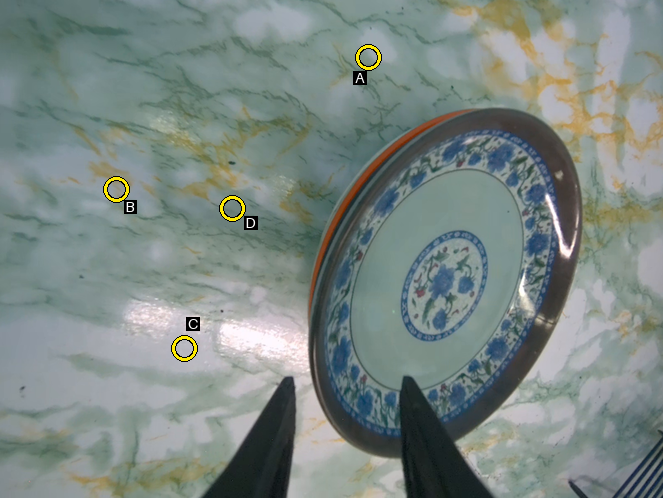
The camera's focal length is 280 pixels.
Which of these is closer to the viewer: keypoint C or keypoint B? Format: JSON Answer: {"answer": "keypoint B"}
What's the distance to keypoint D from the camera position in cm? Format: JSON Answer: {"answer_cm": 12}
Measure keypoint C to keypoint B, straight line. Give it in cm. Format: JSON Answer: {"answer_cm": 7}
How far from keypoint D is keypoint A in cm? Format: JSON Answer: {"answer_cm": 9}
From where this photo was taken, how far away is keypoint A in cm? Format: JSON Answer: {"answer_cm": 12}
